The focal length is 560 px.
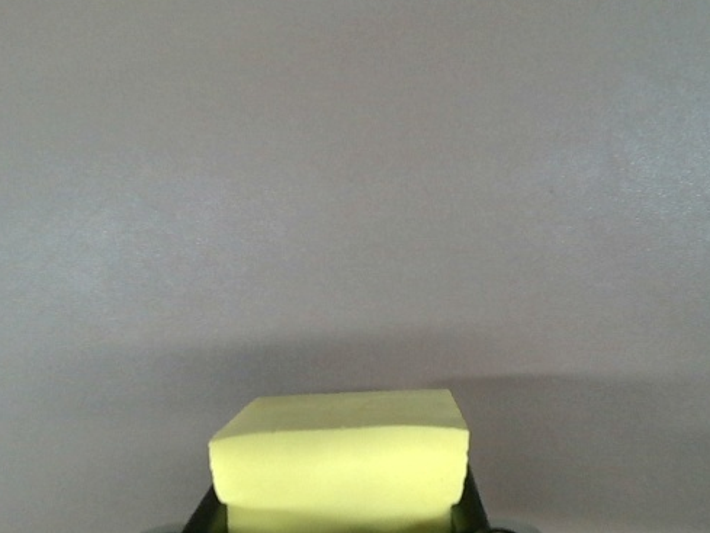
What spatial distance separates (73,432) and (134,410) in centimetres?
3.9

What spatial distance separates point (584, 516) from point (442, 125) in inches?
7.18

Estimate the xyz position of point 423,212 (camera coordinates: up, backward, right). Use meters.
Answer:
(0.024, -0.253, 0.031)

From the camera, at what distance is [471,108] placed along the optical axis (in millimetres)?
247

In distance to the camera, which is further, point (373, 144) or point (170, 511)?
point (170, 511)

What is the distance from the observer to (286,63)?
0.270 metres

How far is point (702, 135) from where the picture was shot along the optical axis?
0.223 metres

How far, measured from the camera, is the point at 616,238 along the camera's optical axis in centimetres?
23.2

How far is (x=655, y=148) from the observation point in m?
0.228

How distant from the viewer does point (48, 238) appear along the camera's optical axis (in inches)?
11.97

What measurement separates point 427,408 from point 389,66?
0.560 feet

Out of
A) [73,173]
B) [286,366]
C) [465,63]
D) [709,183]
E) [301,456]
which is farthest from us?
[73,173]

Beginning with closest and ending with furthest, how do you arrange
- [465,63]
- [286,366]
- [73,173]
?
1. [465,63]
2. [286,366]
3. [73,173]

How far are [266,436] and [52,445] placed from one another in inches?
9.27

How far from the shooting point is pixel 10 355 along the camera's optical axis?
311 mm

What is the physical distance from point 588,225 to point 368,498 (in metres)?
0.163

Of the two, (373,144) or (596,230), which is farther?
(373,144)

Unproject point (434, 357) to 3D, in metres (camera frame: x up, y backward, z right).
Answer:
(-0.041, -0.252, 0.036)

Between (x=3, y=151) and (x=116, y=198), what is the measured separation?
0.075 metres

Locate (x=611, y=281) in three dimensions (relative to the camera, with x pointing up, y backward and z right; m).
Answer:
(-0.006, -0.232, 0.109)

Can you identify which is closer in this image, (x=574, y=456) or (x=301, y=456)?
(x=301, y=456)

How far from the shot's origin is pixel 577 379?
236 mm

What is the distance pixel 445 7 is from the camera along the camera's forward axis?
9.85 inches
